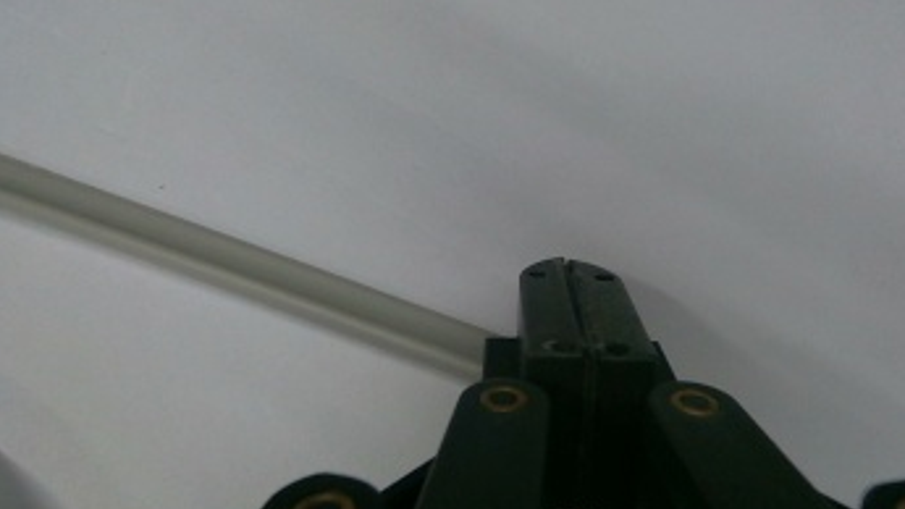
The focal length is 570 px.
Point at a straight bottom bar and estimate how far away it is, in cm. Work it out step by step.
Location: (200, 255)
Edges: (205, 282), (223, 233)
Size in pixels = sqrt((223 - 205)**2 + (282 - 233)**2) = 52 px
Real size ~ 1.1 cm
Depth = focal length * real size / size in pixels = 570 * 1.1 / 52 = 12.1 cm
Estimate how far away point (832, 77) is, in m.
0.136
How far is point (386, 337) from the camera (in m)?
0.117
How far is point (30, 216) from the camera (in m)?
0.123
